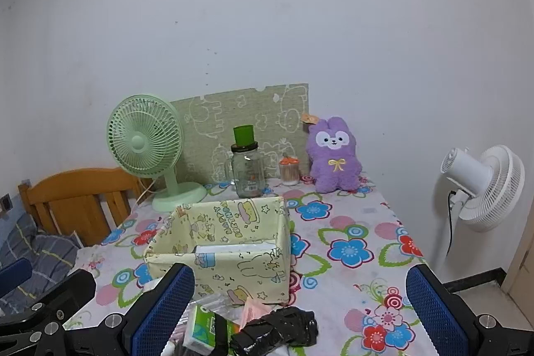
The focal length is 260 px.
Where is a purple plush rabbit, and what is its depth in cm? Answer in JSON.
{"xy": [330, 145], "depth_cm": 66.3}
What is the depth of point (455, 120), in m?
0.741
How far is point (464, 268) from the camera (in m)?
1.026
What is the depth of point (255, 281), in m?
0.312
